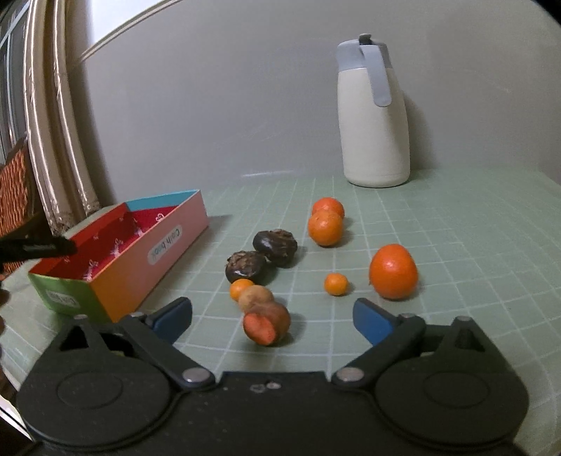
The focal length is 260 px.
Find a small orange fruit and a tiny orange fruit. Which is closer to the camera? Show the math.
Small orange fruit: pixel (392, 273), depth: about 18.2 cm
Tiny orange fruit: pixel (336, 284), depth: about 21.3 cm
Comparison: 18.2 < 21.3
Closer to the camera: small orange fruit
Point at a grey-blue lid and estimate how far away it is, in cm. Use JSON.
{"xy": [349, 54], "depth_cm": 35.4}
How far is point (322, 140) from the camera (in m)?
0.555
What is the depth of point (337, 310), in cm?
20.4
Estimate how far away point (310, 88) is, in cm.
50.6
